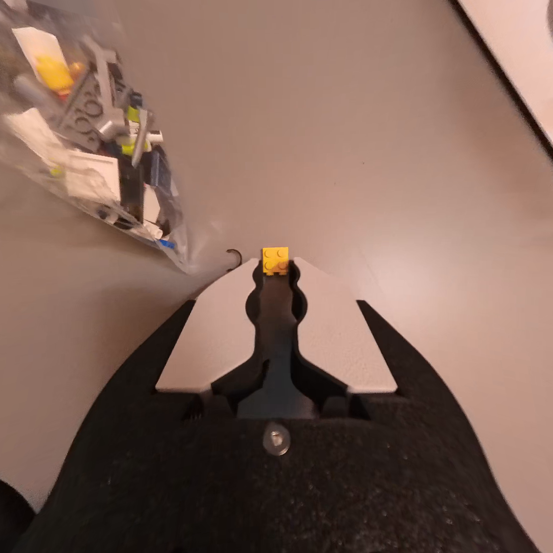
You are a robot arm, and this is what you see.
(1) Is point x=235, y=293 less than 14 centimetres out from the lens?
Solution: yes
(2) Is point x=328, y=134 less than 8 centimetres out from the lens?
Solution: no
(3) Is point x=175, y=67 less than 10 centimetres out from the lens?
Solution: no
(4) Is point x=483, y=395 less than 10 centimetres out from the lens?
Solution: no
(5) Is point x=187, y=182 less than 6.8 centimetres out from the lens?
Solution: no
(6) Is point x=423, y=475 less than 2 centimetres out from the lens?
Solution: no
